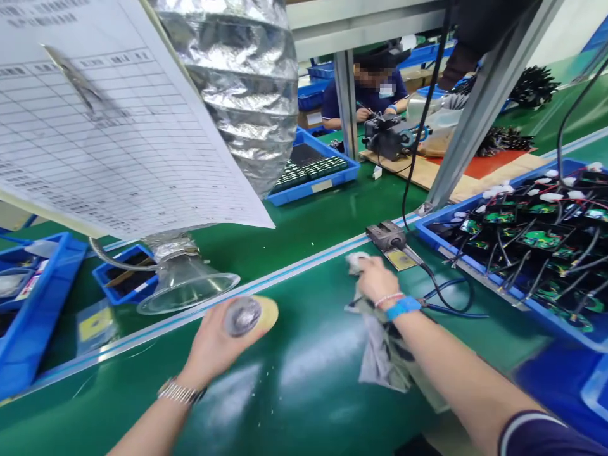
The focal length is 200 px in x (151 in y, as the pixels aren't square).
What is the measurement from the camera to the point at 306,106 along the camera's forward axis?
2384mm

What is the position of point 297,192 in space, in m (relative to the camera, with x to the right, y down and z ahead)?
(-0.018, -0.160, 0.694)

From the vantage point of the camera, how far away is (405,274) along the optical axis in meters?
0.439

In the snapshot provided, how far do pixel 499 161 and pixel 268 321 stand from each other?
37.68 inches

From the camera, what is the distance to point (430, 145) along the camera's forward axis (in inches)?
27.34

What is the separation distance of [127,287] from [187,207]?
1.769 ft

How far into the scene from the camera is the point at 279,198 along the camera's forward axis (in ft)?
2.263

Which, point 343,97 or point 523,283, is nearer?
point 523,283

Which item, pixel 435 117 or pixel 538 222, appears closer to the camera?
pixel 538 222

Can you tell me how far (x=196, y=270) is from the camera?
0.482m

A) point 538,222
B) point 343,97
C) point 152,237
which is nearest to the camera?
point 538,222

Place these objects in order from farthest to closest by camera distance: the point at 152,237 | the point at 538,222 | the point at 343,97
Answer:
the point at 343,97
the point at 152,237
the point at 538,222

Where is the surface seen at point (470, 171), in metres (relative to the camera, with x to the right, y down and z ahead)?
(0.604, -0.272, 0.639)

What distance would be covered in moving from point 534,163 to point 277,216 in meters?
0.919

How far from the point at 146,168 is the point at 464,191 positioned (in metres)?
0.743

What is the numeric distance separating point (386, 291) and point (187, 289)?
17.41 inches

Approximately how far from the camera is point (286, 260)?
776 mm

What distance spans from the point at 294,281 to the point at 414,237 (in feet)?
1.121

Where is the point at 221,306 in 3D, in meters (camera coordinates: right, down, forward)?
(-0.132, 0.172, 0.347)

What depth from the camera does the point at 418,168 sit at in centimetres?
68.5

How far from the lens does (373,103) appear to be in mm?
1055

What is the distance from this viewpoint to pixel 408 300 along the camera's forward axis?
299 millimetres
